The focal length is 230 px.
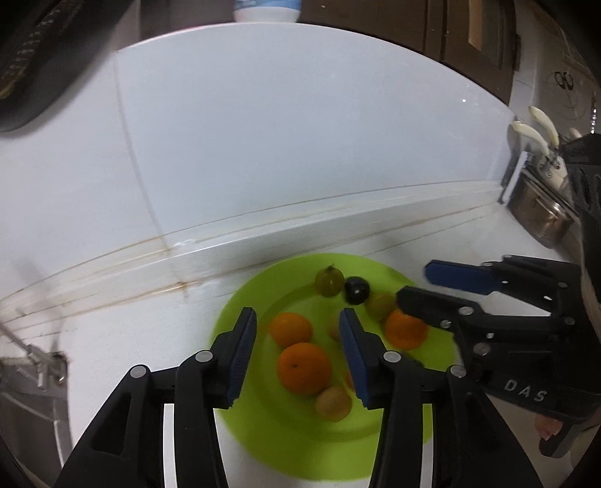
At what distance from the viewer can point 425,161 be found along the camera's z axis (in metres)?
0.269

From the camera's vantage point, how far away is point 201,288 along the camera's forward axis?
0.239m

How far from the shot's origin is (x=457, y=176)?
12.62 inches

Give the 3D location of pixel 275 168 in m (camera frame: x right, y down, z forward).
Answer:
(-0.021, -0.082, 0.207)

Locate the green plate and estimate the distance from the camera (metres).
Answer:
(262, 431), 0.132 metres

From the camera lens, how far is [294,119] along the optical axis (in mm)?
178

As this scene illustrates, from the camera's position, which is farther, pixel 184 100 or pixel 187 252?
pixel 187 252

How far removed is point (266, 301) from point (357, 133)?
0.193 m

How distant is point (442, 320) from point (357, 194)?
20.0 cm

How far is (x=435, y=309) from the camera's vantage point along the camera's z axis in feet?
0.345

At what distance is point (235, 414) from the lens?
0.138 meters

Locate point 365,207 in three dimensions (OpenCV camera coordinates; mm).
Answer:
(85, -59, 276)

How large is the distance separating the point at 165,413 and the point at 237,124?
0.256 metres

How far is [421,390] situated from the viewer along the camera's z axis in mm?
61

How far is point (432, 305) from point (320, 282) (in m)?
0.127

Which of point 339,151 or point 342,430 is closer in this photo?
point 342,430

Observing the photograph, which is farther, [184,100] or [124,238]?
[124,238]

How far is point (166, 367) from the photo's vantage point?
0.174 meters
